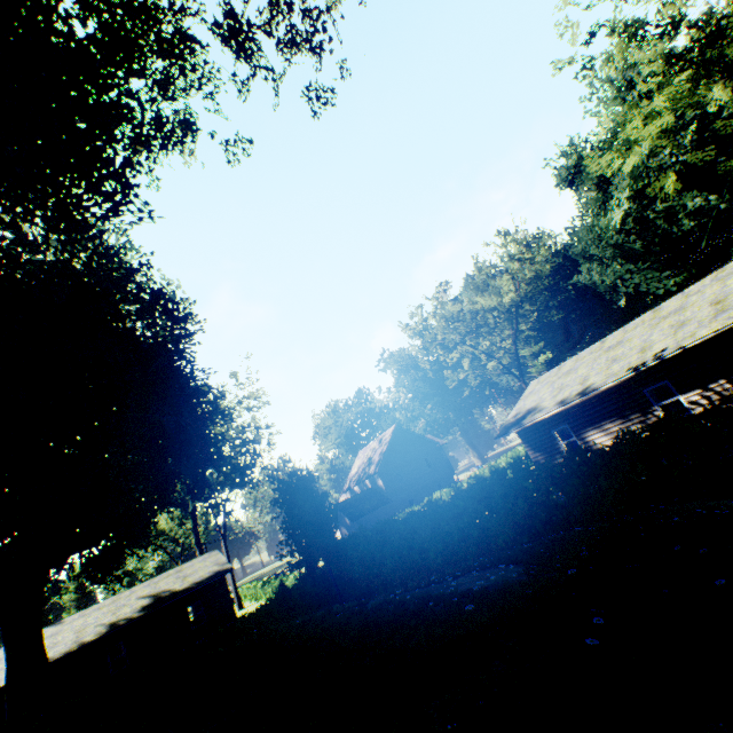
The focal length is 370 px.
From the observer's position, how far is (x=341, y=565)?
2206cm

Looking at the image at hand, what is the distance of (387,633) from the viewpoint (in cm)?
263

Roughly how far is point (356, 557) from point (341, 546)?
6.89 ft

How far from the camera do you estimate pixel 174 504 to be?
30.3 meters

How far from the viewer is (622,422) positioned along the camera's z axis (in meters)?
17.0

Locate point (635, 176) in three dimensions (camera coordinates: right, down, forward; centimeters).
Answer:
(3192, -2253, 4356)

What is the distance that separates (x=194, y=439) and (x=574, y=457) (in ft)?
74.4

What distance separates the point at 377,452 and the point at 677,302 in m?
35.4

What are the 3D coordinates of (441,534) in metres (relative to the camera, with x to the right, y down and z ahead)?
(2.82, 6.31, 13.78)

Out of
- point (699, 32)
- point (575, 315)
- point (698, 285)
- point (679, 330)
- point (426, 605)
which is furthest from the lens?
point (575, 315)

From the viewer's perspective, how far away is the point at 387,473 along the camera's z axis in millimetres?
43938

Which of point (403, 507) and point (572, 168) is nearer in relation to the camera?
point (403, 507)

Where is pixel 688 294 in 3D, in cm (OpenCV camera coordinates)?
(1526, -339, 1734)

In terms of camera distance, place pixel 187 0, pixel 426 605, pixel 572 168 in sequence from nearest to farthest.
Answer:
pixel 426 605
pixel 187 0
pixel 572 168

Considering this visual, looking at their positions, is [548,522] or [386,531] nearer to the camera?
[548,522]

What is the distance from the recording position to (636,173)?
43.9 meters

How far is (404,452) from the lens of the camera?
4644 cm

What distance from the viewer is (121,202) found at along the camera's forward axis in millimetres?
14055

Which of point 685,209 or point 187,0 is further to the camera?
point 685,209

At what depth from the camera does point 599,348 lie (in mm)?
20656

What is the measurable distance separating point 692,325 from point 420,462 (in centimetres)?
3568

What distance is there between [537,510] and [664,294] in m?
63.0

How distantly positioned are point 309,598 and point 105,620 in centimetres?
1538
